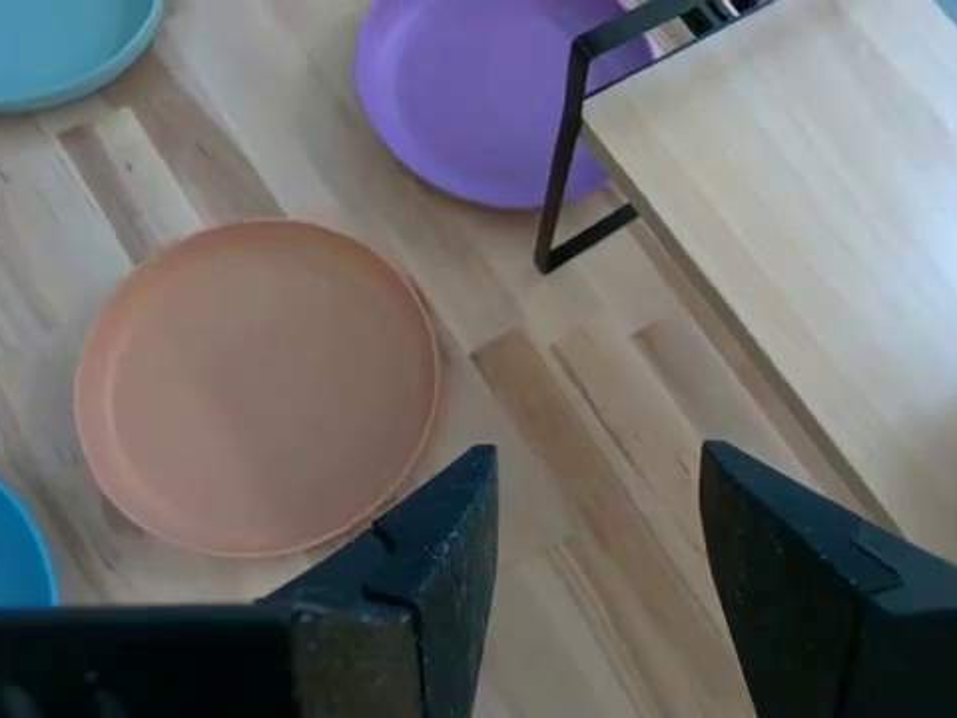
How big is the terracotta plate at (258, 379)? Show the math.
Physical span ≈ 18.8 cm
Opposite edges: (76, 388), (437, 388)
Span in pixels = 437 − 76 = 361 px
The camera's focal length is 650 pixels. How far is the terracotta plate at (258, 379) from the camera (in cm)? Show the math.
Depth = focal length × physical span ÷ span in pixels = 650 × 18.8 ÷ 361 = 33.9 cm
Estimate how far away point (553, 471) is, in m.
0.38
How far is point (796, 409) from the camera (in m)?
0.26
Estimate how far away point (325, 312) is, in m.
0.38
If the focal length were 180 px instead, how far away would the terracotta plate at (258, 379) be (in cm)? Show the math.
Depth = focal length × physical span ÷ span in pixels = 180 × 18.8 ÷ 361 = 9.4 cm
